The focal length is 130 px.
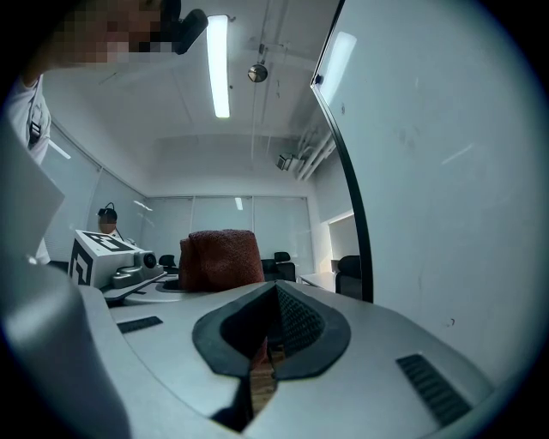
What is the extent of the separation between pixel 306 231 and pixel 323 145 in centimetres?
160.1

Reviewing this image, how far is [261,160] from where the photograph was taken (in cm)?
272.7

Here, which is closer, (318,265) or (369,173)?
(369,173)

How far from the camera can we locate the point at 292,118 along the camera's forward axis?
7.279 feet

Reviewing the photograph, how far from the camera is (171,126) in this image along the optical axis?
6.390ft

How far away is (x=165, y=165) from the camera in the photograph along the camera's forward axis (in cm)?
231.8

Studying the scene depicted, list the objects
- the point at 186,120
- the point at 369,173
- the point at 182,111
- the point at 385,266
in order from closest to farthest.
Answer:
the point at 385,266 → the point at 369,173 → the point at 182,111 → the point at 186,120

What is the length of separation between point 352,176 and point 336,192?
225.2 centimetres

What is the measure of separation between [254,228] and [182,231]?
4.540ft

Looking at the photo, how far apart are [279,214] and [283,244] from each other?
0.591m

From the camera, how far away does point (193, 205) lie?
2277 millimetres

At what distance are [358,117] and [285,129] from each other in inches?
113.54

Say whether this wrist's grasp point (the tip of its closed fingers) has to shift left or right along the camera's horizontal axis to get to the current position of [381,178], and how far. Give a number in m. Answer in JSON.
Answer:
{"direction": "right", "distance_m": 0.142}

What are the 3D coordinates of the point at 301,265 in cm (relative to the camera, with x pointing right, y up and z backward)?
(50.4, -91.5, -241.2)

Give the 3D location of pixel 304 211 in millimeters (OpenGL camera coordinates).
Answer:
(612, 145, -2659)

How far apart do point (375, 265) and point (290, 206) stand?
2511 millimetres

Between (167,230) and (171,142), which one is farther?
(171,142)

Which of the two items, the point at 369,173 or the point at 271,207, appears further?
the point at 271,207

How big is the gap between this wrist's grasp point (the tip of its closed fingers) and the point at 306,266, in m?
2.560

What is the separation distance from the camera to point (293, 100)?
1.829 m

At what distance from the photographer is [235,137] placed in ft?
8.818

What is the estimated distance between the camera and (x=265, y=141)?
8.873 feet

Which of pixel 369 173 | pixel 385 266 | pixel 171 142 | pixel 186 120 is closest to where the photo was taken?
pixel 385 266

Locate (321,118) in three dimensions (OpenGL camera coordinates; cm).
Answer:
(87.2, 190.3, -204.7)

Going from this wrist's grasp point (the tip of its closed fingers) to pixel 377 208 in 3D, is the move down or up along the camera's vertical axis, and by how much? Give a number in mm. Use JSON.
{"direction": "up", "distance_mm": 66}

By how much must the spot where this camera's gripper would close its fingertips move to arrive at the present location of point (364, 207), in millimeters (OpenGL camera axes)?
(137, 69, -61)

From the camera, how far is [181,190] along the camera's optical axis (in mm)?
2281
